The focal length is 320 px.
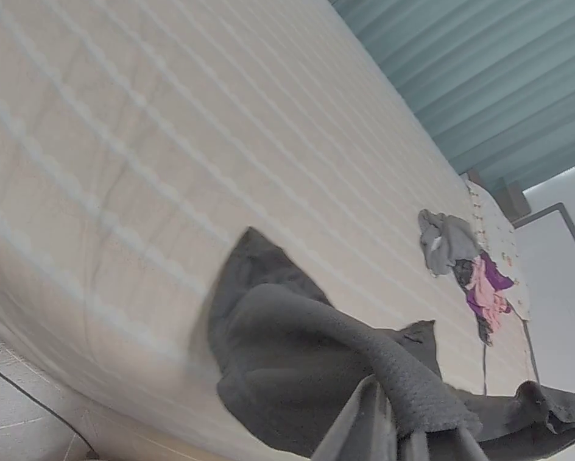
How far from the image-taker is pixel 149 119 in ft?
1.35

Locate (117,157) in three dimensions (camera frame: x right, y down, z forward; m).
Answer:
(-0.201, -0.080, 0.363)

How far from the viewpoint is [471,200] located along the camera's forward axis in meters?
1.46

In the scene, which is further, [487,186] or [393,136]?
[487,186]

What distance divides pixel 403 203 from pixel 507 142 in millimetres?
1365

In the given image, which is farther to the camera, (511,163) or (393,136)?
(511,163)

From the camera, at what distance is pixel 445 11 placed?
1282 mm

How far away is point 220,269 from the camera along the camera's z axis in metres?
0.40

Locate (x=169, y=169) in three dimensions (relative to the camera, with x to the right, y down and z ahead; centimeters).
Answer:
(-15.1, -7.4, 40.5)

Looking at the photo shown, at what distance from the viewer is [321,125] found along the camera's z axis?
0.70m

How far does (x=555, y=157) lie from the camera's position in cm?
150.2

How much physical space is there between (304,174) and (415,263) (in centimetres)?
36.9

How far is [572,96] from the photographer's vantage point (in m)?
1.23

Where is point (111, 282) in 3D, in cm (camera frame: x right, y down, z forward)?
(-17.7, 5.0, 31.2)

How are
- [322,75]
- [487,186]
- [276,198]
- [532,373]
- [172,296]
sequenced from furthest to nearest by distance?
1. [487,186]
2. [532,373]
3. [322,75]
4. [276,198]
5. [172,296]

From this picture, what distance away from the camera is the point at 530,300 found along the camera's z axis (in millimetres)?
1229

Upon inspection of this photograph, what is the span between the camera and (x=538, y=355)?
104.0 centimetres

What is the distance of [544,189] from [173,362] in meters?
2.22

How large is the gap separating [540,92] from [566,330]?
4.426ft

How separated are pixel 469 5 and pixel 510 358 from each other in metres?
1.71

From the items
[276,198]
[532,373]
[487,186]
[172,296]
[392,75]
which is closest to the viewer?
[172,296]

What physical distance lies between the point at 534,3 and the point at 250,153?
171.5 cm

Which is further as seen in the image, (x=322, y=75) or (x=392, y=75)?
(x=392, y=75)
